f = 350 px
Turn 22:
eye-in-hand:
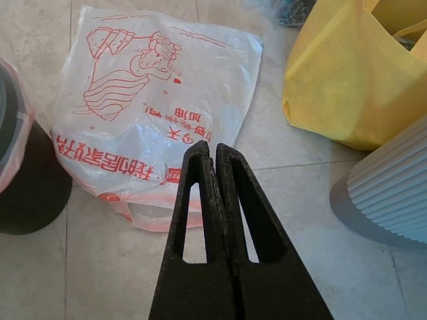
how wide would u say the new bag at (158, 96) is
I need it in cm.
approx. 35.3cm

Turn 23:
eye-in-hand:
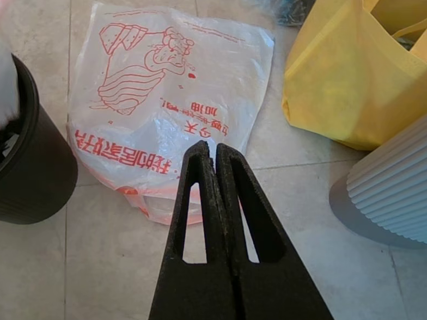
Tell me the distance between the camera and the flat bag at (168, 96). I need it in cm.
approx. 59.4cm

